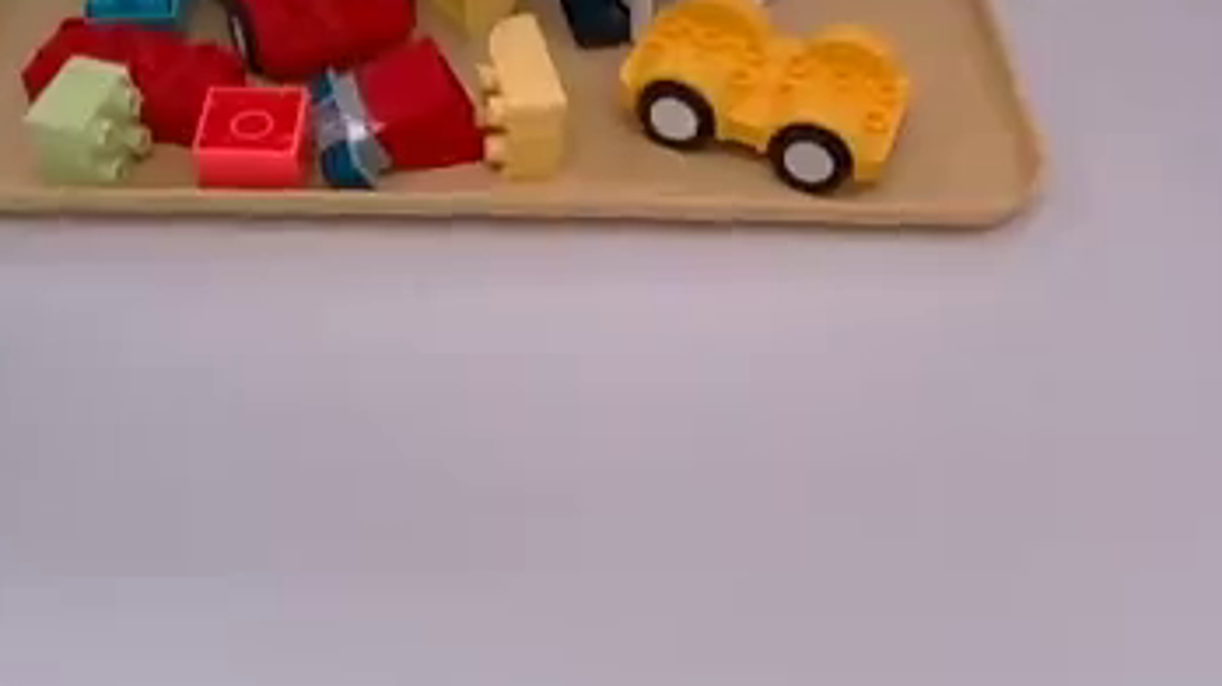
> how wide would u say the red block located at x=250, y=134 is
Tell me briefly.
About 1.3 inches.
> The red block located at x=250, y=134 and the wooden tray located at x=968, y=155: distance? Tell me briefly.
Around 9.6 inches, point to point.
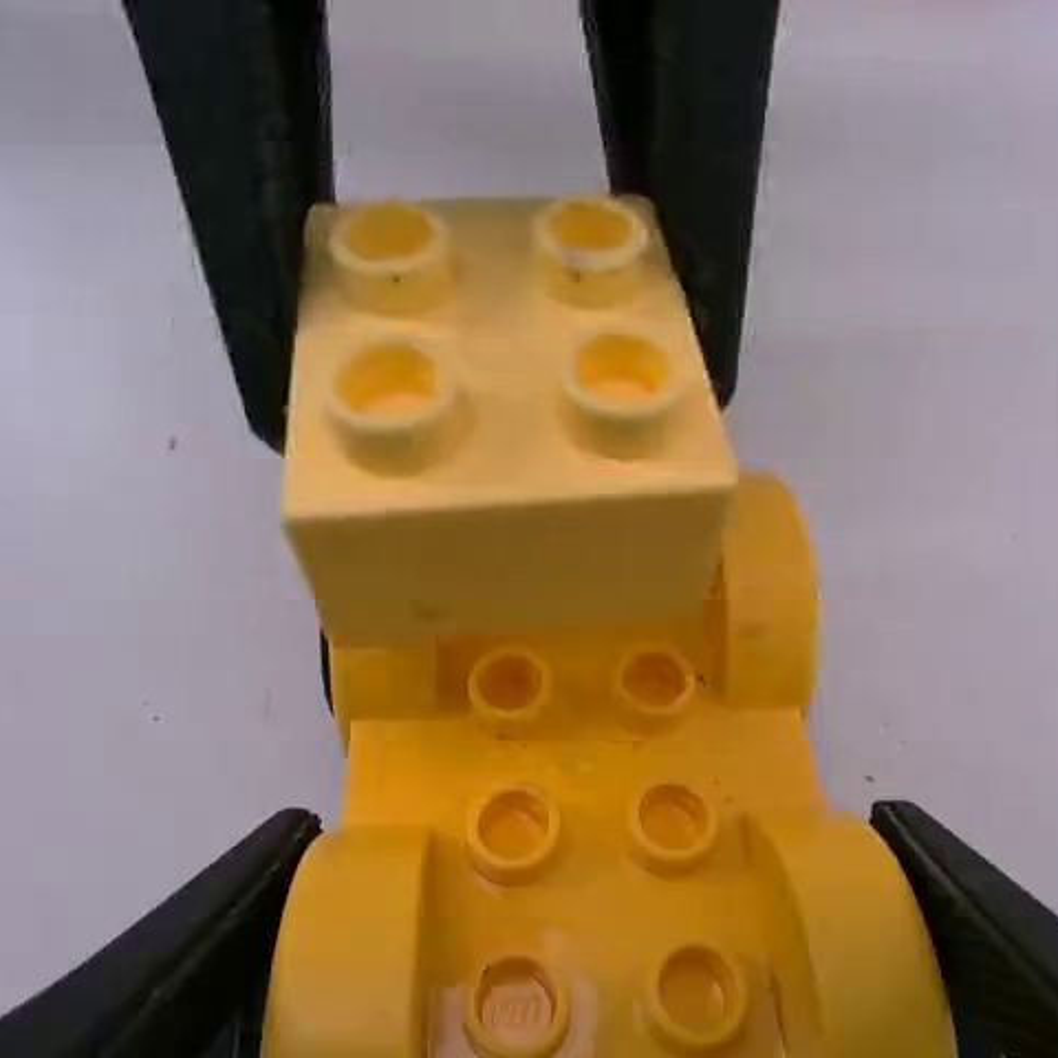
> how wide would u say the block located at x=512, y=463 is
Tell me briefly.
About 1.2 inches.
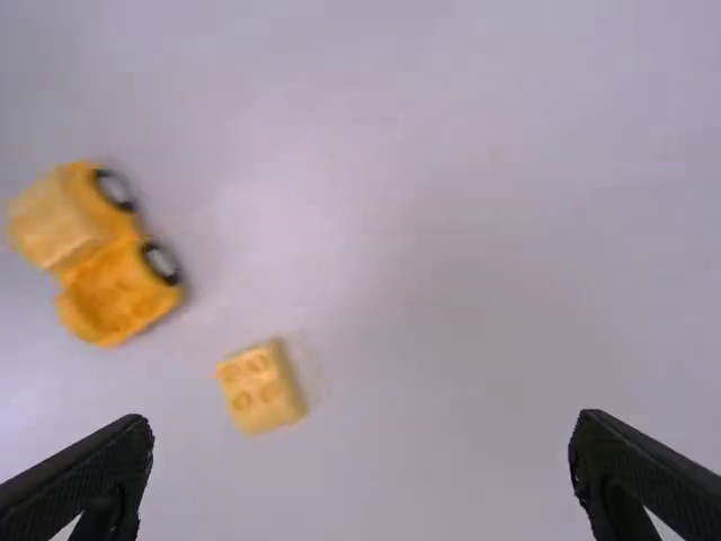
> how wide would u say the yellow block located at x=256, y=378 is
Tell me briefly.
About 1.5 inches.
